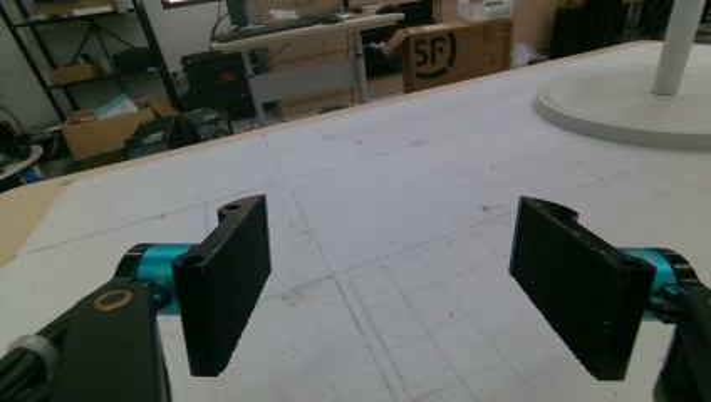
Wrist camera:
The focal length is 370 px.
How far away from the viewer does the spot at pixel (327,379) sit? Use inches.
5.7
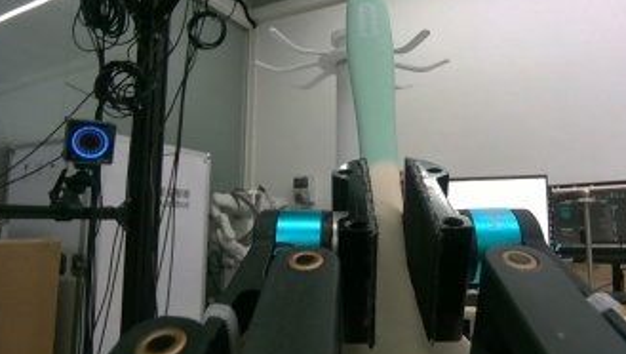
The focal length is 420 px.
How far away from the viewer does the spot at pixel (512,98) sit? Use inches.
109.3
